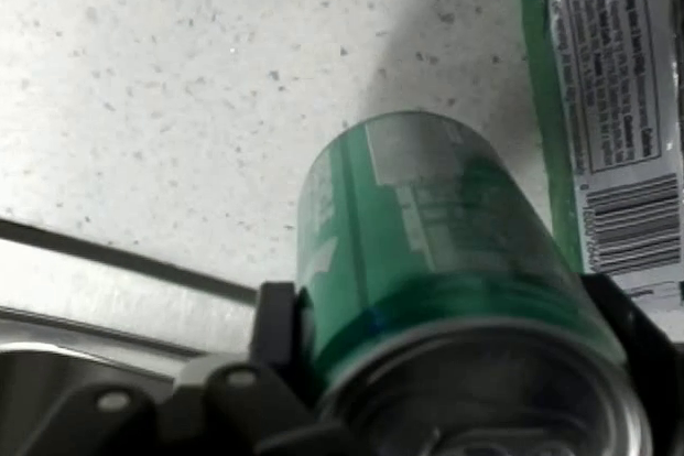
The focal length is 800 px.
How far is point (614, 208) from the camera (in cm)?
23.2
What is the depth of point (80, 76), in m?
0.243
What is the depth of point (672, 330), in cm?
28.2
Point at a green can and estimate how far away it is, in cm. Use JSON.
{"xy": [462, 348], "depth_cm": 12.5}
